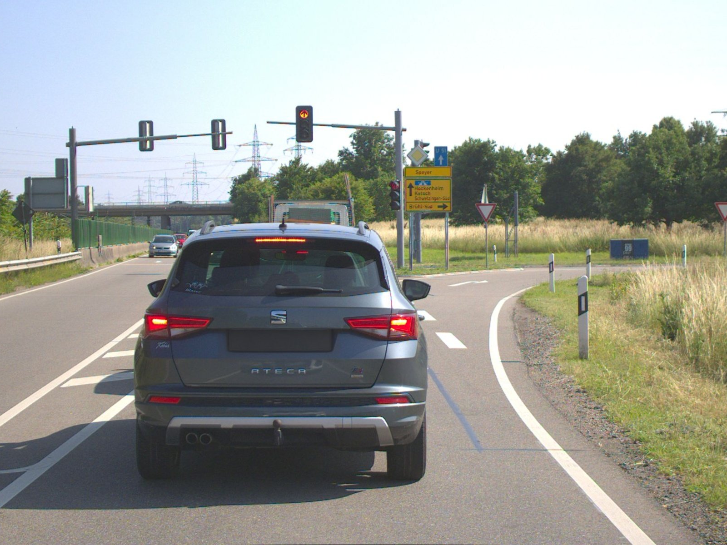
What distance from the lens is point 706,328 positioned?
67.7ft

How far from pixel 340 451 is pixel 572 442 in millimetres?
3301

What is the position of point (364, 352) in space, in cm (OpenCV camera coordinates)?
(1, 45, 895)

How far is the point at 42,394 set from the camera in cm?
1484

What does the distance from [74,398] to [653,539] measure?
25.3ft

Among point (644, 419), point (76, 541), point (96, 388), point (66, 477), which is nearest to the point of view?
point (76, 541)

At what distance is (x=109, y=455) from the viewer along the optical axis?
35.5ft

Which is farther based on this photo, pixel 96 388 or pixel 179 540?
pixel 96 388

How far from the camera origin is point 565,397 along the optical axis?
1577 cm

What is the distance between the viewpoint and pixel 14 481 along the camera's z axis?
970cm

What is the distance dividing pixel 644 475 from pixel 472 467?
1144 mm

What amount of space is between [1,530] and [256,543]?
141 centimetres

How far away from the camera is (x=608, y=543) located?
26.3 ft

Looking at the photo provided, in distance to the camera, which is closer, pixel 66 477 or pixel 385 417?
pixel 385 417

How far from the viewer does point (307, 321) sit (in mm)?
8967

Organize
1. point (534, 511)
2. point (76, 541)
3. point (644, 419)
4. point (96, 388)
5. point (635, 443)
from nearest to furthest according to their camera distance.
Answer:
point (76, 541), point (534, 511), point (635, 443), point (644, 419), point (96, 388)

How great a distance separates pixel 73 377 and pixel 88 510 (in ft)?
26.4

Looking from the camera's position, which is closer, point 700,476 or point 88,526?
point 88,526

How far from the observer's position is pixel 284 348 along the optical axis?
29.4ft

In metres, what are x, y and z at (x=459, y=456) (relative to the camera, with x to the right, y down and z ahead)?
(0.67, 1.29, 10.95)

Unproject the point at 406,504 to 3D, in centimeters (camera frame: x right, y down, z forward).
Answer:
(24, 132, 889)

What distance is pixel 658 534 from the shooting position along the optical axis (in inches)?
327

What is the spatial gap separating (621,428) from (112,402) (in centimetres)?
465
